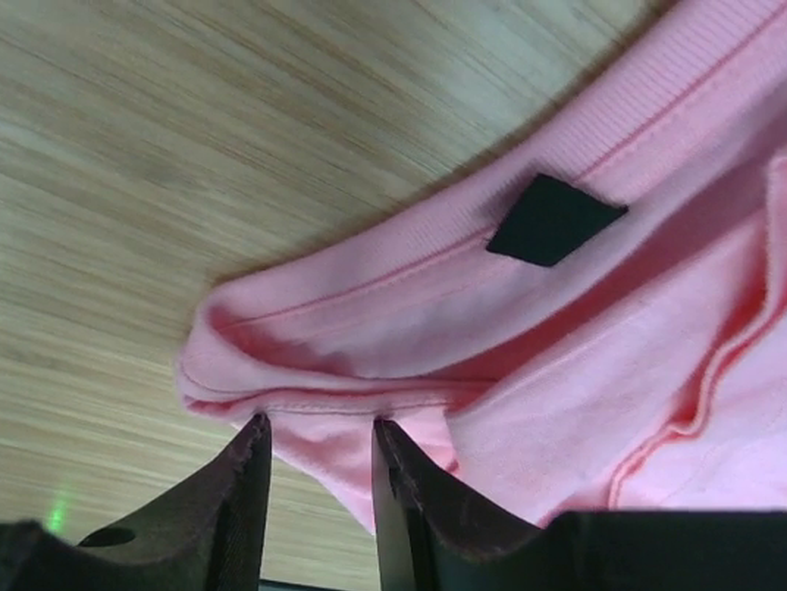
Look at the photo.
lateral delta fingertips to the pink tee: right: 62 mm
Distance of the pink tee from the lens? 119 mm
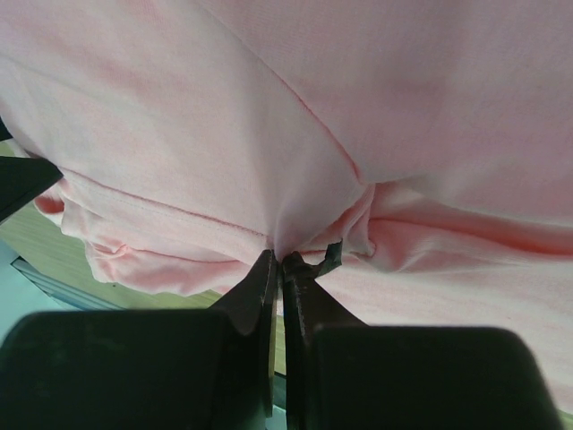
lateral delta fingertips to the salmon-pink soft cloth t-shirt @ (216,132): left: 22 mm
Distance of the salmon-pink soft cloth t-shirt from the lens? 120 mm
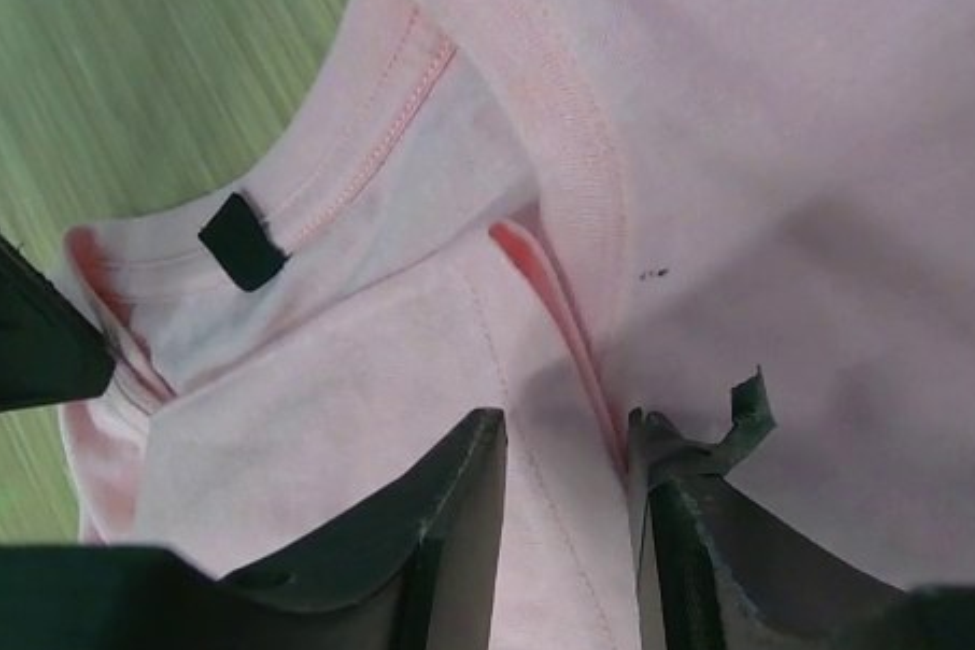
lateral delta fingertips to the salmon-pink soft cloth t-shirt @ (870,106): right: 45 mm
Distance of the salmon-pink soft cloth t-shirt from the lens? 122 mm
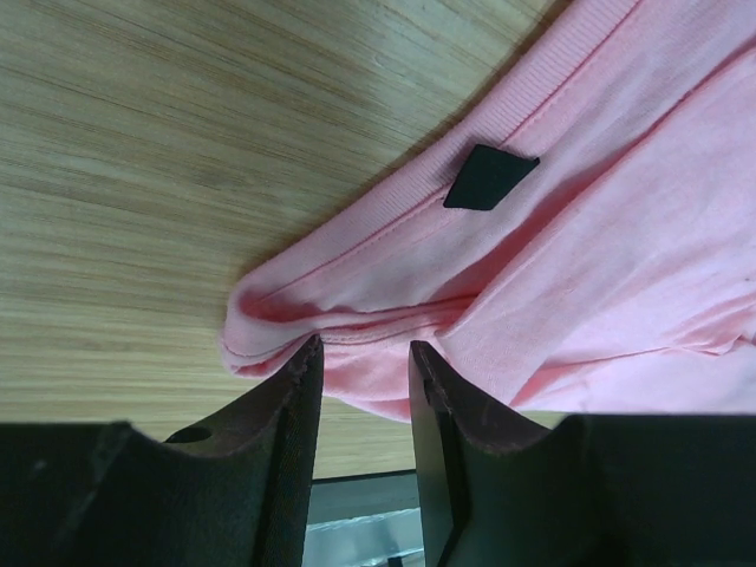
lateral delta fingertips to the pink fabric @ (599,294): right: 76 mm
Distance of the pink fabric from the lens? 151 mm
